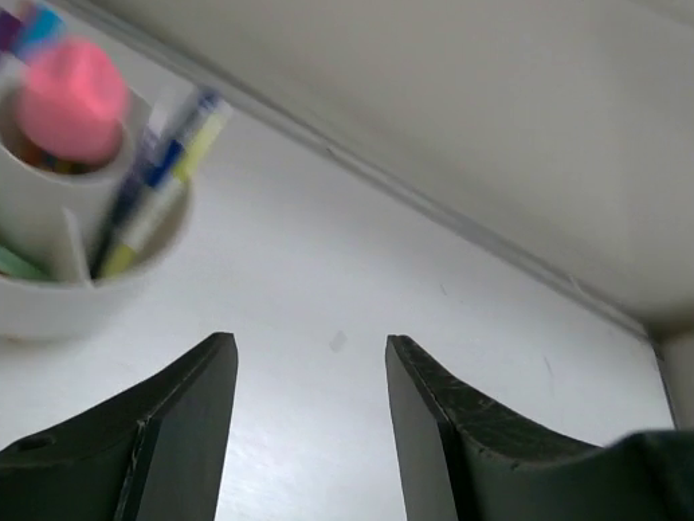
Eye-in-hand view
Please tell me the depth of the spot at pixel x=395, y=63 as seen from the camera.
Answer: 49.2 centimetres.
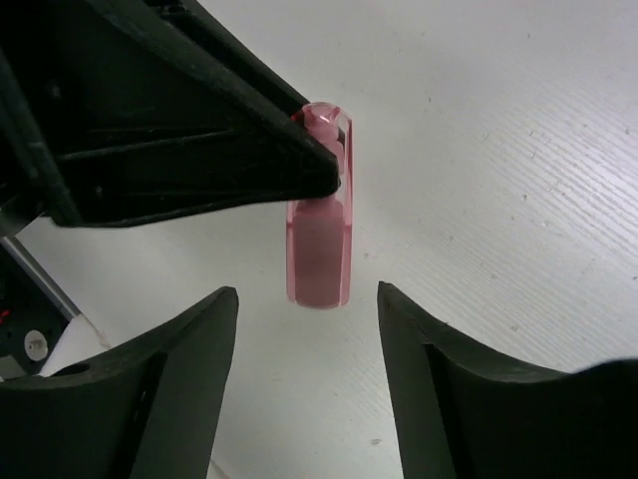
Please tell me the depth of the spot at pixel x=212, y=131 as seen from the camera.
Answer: 11.1 centimetres.
